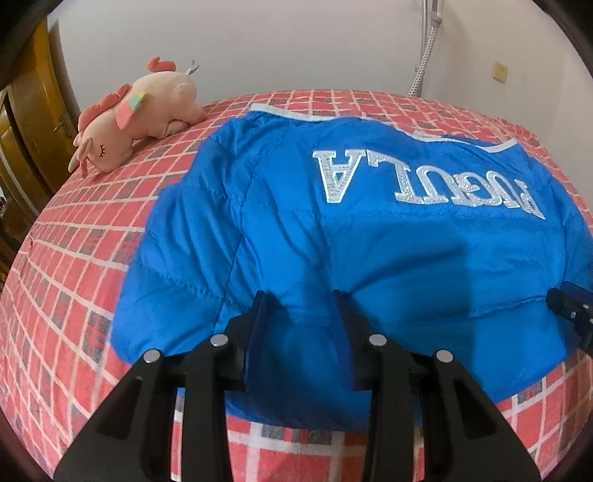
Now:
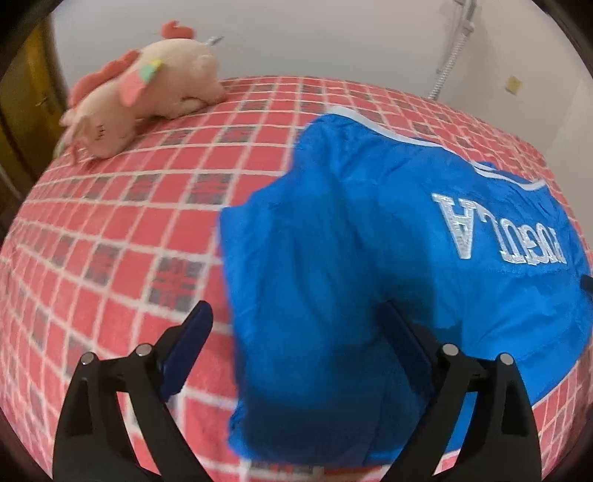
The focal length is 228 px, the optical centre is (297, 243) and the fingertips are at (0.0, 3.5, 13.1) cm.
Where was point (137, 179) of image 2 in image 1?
[126, 184]
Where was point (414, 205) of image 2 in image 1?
[287, 164]
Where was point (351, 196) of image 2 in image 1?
[233, 168]
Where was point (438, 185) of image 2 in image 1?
[325, 144]
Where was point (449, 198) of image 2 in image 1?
[332, 152]
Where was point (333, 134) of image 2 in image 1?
[237, 123]
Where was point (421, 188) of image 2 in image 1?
[299, 149]
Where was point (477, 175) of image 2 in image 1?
[401, 136]
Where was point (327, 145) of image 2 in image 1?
[234, 133]
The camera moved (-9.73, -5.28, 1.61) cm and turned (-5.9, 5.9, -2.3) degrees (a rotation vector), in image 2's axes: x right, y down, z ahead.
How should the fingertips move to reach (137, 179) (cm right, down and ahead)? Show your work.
Match in image 1: (126, 184)
Lens distortion: too large to triangulate
Estimated depth ≈ 22.0 cm
Right of the camera ≈ -19.7 cm
Down from the camera ≈ -7.9 cm
Offset = (right, down, depth) − fingertips = (-19.7, -7.9, 22.0) − (0.0, 3.5, 13.1) = (-19.7, -11.4, 8.9) cm
If I closed now, would that point be between the fingertips? no
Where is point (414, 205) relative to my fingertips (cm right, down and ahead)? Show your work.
Match in image 1: (287, 164)
Lens distortion: too large to triangulate
Estimated depth ≈ 13.7 cm
Right of the camera ≈ 7.8 cm
Down from the camera ≈ -2.5 cm
Offset = (right, down, depth) − fingertips = (7.8, -2.5, 13.7) − (0.0, 3.5, 13.1) = (7.8, -6.0, 0.6) cm
If I closed now, would that point be between the fingertips? no
